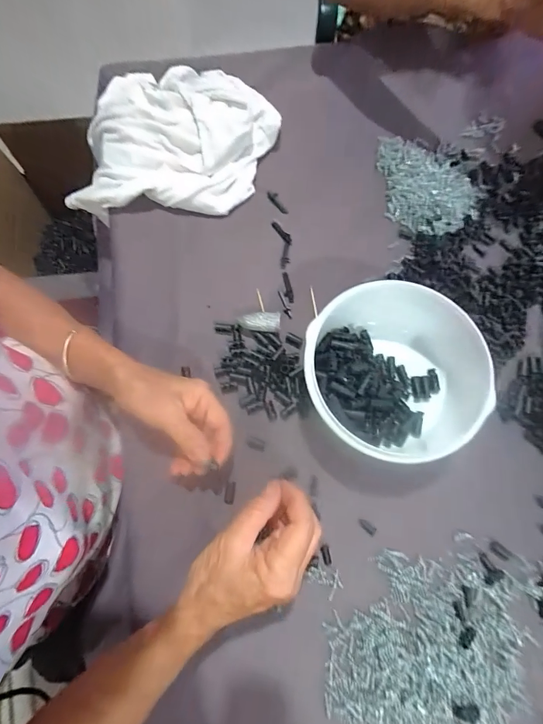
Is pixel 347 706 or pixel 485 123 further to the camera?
pixel 485 123

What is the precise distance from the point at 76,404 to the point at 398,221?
41.7 centimetres

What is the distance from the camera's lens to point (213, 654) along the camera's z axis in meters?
0.327

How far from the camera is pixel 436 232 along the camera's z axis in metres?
0.436

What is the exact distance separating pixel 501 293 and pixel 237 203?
1.064 feet

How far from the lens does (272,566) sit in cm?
25.4

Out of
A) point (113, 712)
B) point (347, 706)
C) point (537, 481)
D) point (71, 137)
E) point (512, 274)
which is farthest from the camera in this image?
point (71, 137)

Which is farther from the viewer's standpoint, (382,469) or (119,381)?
(382,469)

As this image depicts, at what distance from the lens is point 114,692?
0.262m

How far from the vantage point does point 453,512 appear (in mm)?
365

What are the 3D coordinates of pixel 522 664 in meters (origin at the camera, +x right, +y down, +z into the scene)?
(0.219, 0.264, 0.320)

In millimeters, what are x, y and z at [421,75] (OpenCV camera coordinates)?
(211, -403, 514)

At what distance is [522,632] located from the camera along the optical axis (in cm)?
32.7

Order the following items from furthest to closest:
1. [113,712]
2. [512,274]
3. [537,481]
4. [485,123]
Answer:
[485,123]
[512,274]
[537,481]
[113,712]

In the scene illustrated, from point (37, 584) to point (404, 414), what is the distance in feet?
1.141

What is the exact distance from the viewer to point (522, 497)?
1.191ft

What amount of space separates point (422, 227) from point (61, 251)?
30.09 inches

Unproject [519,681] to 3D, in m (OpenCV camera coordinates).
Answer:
(0.214, 0.276, 0.316)

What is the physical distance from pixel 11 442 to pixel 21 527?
0.059m

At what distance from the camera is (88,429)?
1.191ft

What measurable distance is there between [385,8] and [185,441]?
1.745 ft

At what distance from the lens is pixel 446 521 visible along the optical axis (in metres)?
0.364

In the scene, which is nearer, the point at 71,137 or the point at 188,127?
the point at 188,127
